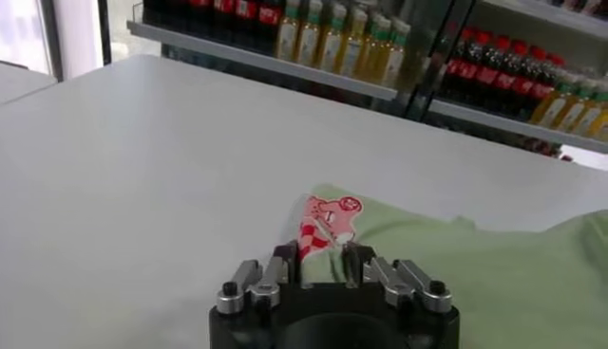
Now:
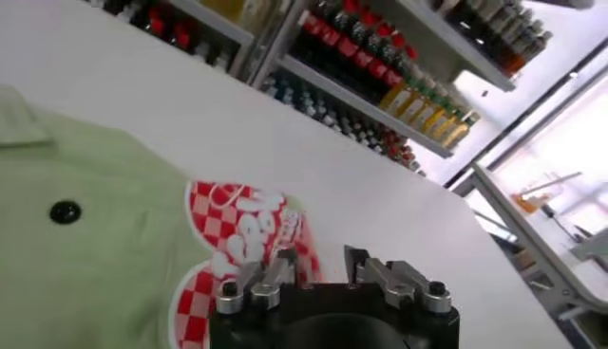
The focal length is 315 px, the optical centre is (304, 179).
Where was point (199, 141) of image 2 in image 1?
[466, 185]
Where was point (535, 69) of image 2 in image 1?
out of view
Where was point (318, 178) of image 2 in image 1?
[560, 199]
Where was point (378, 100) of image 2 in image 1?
[528, 116]
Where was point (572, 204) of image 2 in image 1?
out of view
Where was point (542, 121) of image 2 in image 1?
out of view
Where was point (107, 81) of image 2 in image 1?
[389, 154]
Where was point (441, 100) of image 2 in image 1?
[605, 96]
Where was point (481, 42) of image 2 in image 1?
out of view
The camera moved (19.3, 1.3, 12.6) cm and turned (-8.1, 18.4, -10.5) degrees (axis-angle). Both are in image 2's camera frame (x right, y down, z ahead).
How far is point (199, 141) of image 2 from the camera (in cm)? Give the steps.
Match in image 1: (466, 185)
Lens distortion: small
With the camera's turn undone = (466, 185) rotated by (8.1, -18.4, 10.5) degrees = (354, 160)
Parallax in x = 354 - 199 = 155 px
Pixels from centre = 354 - 304 = 50 px
Depth = (focal length * move right - pixels from centre * move ahead) / parallax = (315 * 19.3 - 50 * 12.6) / 155 = (6079.5 - 630) / 155 = 5449.5 / 155 = 35.2 cm
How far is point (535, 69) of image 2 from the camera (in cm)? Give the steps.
Match in image 1: out of view, so can't triangulate
Estimated depth ≈ 178.8 cm
